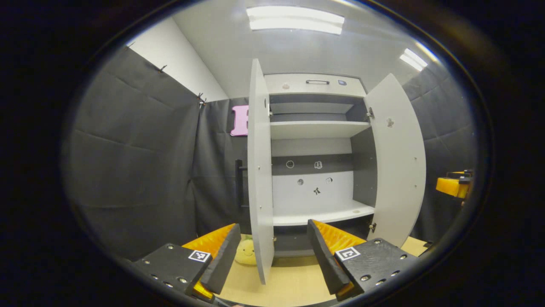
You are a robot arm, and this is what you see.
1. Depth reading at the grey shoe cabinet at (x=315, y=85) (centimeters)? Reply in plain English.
I'd say 25.2 cm.
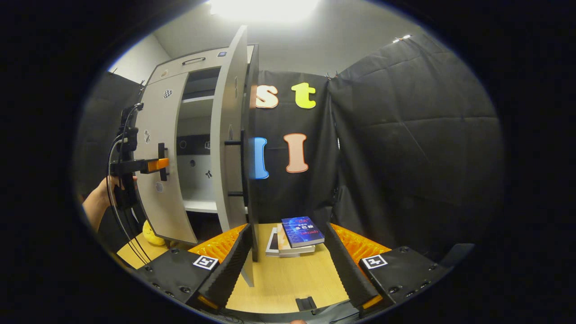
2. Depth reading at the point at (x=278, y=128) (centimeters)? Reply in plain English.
I'd say 94.8 cm.
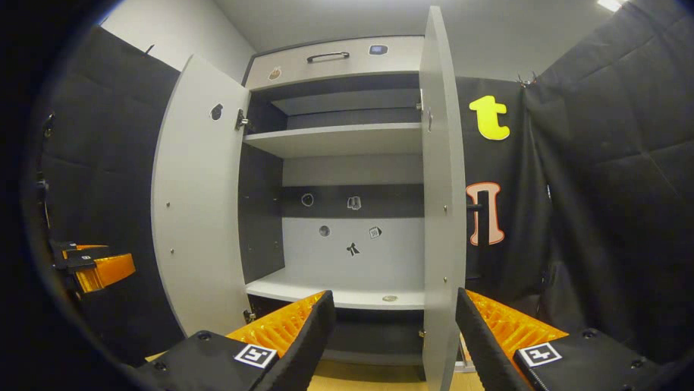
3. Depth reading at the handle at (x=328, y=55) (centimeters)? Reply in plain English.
I'd say 52.2 cm.
